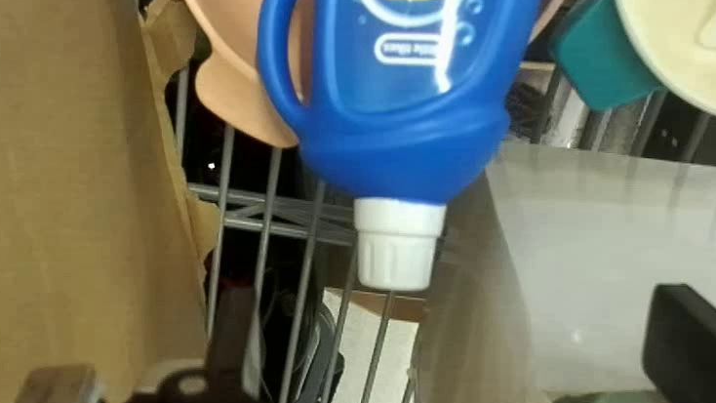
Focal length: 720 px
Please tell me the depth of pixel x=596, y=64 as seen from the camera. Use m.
0.214 m
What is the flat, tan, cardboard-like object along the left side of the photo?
Part of a cardboard box
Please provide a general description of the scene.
A blue bottle with a white cap is seen upside down above a shelf made of metal wires. Brown cardboard is on the left, a pale, translucent surface is on the right, and peach, teal and cream items are partly visible along the top. Dark objects can be seen near the lower edge and at the right.
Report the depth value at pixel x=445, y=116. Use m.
0.180 m
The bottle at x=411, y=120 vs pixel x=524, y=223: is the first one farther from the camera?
no
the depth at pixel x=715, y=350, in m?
0.134 m
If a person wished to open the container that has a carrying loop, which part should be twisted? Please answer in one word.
Cap
